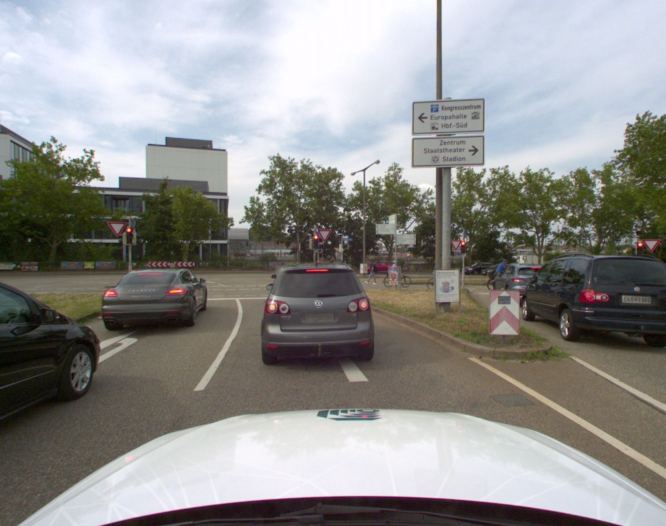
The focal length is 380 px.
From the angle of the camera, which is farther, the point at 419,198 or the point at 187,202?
the point at 419,198

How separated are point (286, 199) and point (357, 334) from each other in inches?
1495

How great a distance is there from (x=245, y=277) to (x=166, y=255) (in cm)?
1337

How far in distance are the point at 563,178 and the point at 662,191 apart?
2188 centimetres

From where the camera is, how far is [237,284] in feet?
85.0

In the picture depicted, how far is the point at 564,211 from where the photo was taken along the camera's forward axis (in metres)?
51.6

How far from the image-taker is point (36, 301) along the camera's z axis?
4.00 metres

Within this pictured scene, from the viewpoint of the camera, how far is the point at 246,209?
4414 centimetres

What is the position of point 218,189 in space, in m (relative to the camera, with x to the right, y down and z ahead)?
(-22.03, -13.93, 74.31)

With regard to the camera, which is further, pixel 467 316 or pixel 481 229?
pixel 481 229

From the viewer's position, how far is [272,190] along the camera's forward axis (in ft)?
140

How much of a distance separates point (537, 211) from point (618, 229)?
45.3 ft

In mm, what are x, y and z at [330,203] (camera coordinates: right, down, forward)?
(-220, -6499, 42664)

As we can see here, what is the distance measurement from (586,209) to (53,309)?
71580mm

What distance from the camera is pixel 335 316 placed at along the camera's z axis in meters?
5.56

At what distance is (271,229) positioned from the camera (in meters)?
42.9

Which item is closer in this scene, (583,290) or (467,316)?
(583,290)

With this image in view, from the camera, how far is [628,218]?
53.4 metres

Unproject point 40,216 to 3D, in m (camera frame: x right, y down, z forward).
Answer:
(-27.37, -4.33, 36.63)

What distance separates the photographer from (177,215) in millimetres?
42652

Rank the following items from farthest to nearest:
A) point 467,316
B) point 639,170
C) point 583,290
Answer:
point 639,170
point 467,316
point 583,290

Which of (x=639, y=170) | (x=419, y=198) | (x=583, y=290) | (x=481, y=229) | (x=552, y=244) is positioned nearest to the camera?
(x=583, y=290)

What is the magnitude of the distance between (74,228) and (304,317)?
4169cm
